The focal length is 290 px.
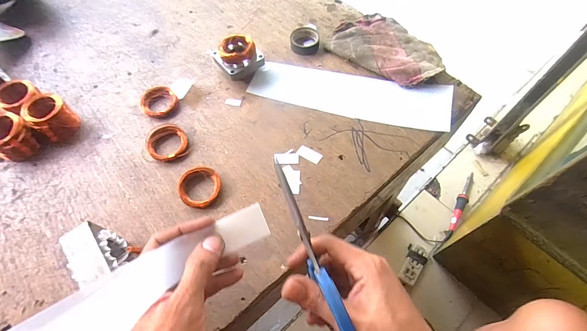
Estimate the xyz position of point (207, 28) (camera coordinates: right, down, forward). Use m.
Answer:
(-0.151, -0.242, 0.521)

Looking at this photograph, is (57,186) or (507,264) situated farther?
(507,264)

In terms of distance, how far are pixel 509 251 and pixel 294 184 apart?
1.528 ft

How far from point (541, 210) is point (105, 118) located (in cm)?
65.3

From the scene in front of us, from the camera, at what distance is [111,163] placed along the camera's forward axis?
1.280 ft

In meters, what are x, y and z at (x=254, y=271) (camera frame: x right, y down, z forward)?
(-0.043, 0.115, 0.320)

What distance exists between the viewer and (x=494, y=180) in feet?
2.947

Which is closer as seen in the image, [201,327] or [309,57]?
[201,327]

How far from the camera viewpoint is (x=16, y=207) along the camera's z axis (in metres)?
0.364

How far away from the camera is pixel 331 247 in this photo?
0.271 m

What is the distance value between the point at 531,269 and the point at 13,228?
2.599ft

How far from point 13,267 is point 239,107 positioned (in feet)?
1.056

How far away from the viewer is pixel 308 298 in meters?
0.237

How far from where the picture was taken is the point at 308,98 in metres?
0.434

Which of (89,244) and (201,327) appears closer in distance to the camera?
(201,327)

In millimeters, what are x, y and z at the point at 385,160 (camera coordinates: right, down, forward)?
(119, -6, 380)

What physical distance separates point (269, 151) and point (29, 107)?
0.320 meters

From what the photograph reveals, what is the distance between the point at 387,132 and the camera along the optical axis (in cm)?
40.2

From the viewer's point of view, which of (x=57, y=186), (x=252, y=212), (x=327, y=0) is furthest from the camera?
(x=327, y=0)

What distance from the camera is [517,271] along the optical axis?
1.867 feet

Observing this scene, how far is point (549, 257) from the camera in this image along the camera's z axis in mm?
474

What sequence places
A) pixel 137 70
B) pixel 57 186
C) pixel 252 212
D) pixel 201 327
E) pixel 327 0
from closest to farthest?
pixel 201 327 → pixel 252 212 → pixel 57 186 → pixel 137 70 → pixel 327 0

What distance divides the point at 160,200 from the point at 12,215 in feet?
0.584
